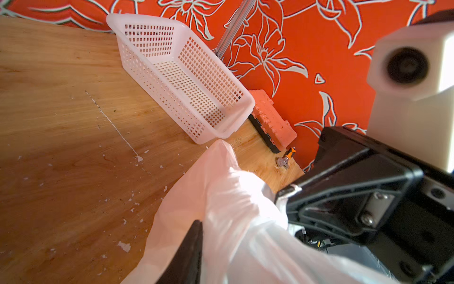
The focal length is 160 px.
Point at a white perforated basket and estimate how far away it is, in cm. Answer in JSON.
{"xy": [169, 61], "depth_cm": 53.2}
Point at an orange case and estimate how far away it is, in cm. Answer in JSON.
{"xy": [279, 130], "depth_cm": 63.5}
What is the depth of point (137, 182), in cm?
29.3
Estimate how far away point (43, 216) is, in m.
0.208
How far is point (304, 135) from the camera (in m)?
0.720
